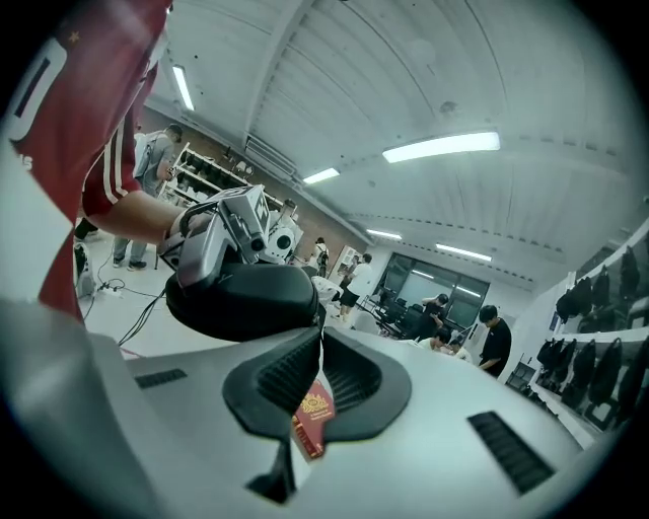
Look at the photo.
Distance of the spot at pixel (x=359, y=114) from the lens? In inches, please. 57.6 inches.
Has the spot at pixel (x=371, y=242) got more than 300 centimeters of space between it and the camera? Yes.
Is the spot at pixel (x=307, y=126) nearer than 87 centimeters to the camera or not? No.
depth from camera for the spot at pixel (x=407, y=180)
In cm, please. 221.9 centimeters.
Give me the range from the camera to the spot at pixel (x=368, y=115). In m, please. 1.418 meters.
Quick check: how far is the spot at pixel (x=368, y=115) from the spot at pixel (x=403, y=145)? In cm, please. 63.5 centimeters.
